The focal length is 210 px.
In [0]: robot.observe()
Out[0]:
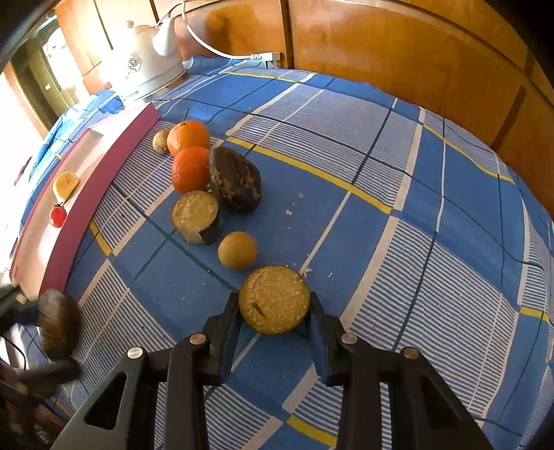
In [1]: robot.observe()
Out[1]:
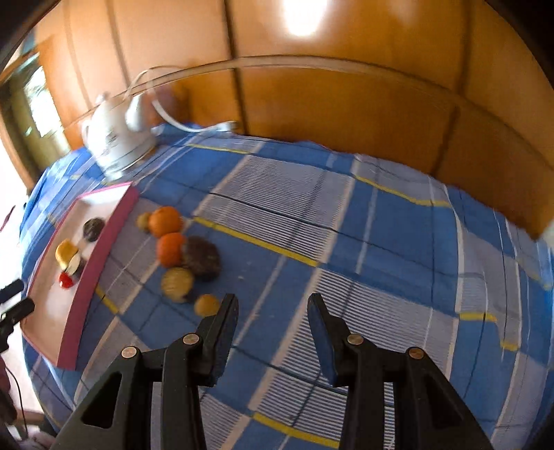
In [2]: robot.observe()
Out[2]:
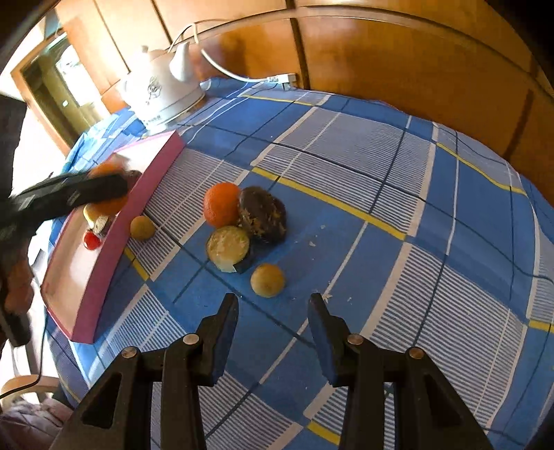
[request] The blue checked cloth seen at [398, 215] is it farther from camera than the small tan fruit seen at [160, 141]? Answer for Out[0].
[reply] Nope.
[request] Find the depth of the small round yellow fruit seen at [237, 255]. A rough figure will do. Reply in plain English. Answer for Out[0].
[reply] Looking through the camera, the small round yellow fruit seen at [237, 255] is about 12 cm away.
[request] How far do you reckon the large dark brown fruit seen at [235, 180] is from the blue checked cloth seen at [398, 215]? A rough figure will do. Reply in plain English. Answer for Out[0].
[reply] Between the large dark brown fruit seen at [235, 180] and the blue checked cloth seen at [398, 215], the distance is 12 cm.
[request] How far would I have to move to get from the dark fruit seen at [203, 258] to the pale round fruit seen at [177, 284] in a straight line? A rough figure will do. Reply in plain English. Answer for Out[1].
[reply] The distance from the dark fruit seen at [203, 258] to the pale round fruit seen at [177, 284] is 4 cm.
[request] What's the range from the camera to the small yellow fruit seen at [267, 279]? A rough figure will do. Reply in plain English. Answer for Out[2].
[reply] The distance from the camera to the small yellow fruit seen at [267, 279] comes out to 14 cm.
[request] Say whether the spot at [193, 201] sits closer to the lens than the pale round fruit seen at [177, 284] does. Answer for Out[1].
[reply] Nope.
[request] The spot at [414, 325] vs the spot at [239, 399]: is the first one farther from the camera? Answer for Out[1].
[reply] Yep.
